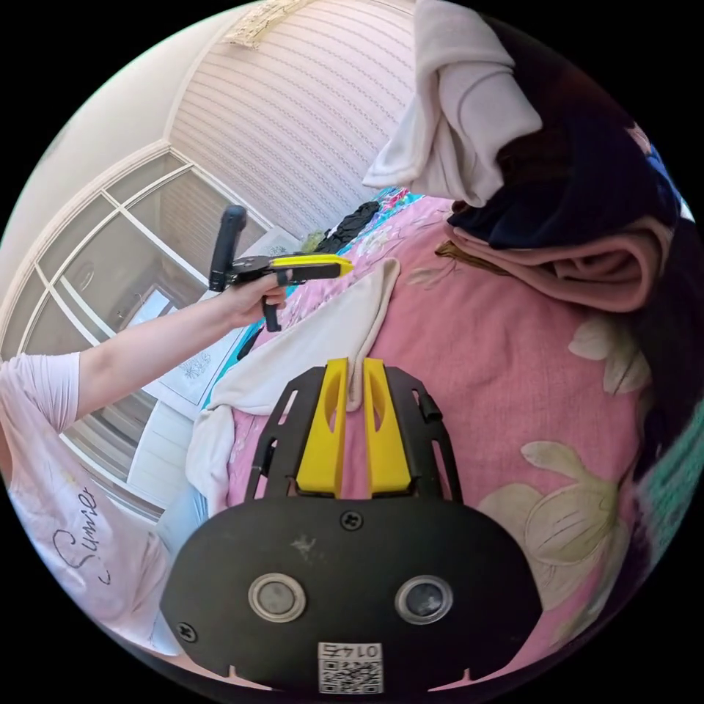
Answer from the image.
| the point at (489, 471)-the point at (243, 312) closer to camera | The point at (489, 471) |
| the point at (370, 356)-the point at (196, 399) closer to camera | The point at (370, 356) |
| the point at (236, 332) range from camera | 130 centimetres |
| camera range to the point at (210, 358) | 117 centimetres |
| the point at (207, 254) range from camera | 130 centimetres |
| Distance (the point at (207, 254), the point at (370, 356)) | 185 centimetres |
